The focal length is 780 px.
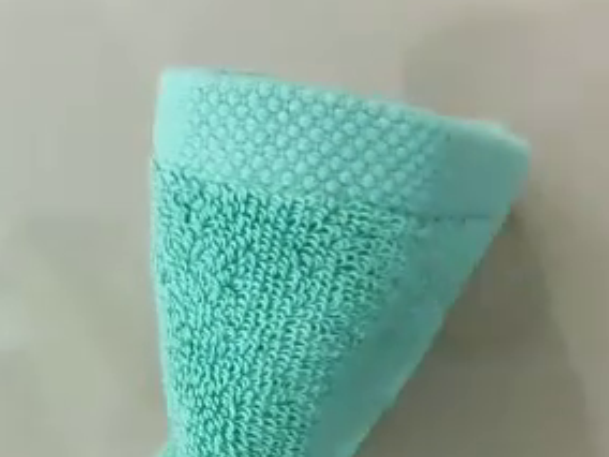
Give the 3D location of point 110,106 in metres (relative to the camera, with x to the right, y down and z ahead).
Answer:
(-0.093, -0.061, 0.371)

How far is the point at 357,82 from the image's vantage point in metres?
0.31

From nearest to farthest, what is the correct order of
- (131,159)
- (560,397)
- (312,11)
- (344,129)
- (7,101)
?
(344,129) → (560,397) → (312,11) → (131,159) → (7,101)

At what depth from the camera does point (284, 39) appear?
1.082 ft

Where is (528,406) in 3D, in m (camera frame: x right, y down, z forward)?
(0.083, 0.063, 0.272)

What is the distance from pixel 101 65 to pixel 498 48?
0.20 m

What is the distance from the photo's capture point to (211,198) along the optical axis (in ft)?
0.40

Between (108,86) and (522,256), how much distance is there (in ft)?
0.70

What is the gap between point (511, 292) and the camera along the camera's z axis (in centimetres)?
27.9

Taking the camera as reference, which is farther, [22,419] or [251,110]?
[22,419]

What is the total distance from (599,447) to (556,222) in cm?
8.2

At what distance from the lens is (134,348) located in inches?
13.86

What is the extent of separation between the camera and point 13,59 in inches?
16.04

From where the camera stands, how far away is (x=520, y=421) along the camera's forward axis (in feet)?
0.89

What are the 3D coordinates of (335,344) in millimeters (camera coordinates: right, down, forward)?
(5, 18, 123)

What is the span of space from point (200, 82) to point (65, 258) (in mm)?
280

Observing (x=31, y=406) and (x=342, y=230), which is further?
(x=31, y=406)

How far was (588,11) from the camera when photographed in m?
0.27

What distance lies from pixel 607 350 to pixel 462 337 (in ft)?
0.18

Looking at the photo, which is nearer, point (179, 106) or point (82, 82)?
point (179, 106)

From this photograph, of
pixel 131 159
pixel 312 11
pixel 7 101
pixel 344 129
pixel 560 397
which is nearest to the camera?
pixel 344 129

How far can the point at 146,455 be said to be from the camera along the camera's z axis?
1.132ft
